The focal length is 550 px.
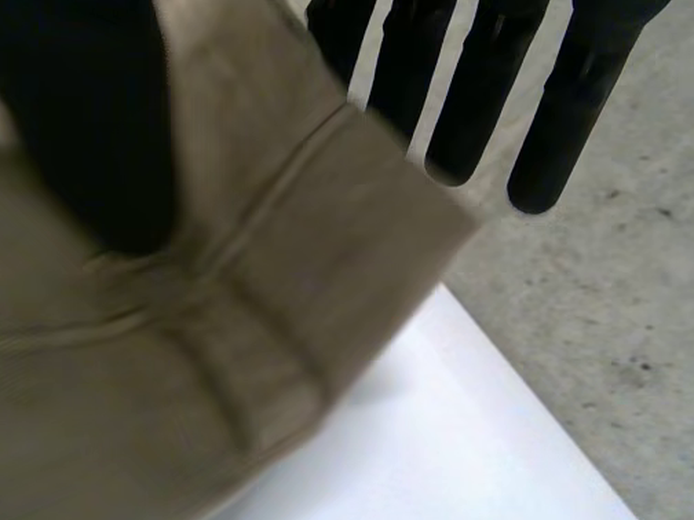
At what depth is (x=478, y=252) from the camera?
47.5 centimetres

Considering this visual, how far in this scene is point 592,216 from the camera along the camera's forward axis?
43.6cm

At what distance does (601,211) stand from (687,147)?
7.6 centimetres

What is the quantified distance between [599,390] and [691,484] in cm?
8.4

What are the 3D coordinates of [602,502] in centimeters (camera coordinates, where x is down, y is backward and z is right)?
(15.7, -35.2, 16.5)

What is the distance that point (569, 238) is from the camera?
442 mm

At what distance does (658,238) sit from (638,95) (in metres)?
0.117

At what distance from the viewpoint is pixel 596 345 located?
424 millimetres

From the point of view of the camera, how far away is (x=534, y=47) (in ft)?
1.544

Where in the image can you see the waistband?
(114, 403)

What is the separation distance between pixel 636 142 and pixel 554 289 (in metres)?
0.133

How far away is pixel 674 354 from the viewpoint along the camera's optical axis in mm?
400

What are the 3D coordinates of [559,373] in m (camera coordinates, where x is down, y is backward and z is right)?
(0.090, -0.433, 0.169)

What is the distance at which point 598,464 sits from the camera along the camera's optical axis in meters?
0.412

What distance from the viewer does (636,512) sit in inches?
15.66
